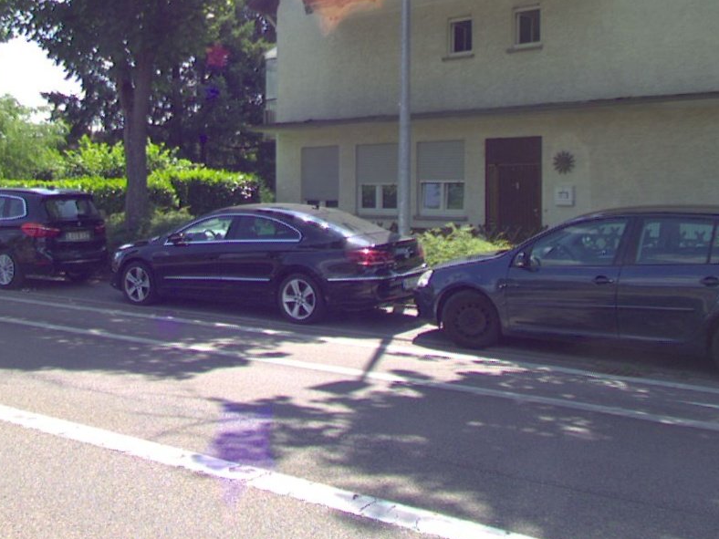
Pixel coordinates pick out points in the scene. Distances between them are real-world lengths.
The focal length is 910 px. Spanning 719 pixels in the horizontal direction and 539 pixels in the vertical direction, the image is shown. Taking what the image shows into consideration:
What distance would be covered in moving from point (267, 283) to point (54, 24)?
267 inches

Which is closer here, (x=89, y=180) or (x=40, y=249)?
(x=40, y=249)

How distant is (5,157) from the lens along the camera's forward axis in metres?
26.3

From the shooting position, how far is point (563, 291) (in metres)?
9.41

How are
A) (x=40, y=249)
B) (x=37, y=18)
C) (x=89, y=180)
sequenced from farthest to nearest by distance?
(x=89, y=180), (x=37, y=18), (x=40, y=249)

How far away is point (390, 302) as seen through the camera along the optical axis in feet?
36.0

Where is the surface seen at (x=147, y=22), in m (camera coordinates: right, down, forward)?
(-3.65, -4.17, 15.21)

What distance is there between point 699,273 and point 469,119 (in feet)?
38.7

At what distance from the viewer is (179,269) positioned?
39.7 ft

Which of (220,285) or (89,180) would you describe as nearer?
(220,285)

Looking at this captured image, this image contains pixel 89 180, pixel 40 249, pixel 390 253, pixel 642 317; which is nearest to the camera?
pixel 642 317

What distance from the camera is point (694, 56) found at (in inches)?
710

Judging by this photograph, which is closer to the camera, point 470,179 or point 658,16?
point 658,16

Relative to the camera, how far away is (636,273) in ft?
29.7

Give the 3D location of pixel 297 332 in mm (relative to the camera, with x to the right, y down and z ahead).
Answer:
(-737, 710, 10821)

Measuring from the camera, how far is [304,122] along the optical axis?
73.1 feet

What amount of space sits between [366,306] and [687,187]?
31.6ft

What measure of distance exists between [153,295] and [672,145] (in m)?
10.8

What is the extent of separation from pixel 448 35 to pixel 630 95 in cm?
441

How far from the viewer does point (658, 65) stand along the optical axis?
18.4 meters

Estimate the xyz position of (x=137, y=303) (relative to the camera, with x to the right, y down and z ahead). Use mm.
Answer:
(-3076, 485, 12457)

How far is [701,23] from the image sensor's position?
17923 mm

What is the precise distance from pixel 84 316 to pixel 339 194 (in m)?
12.5
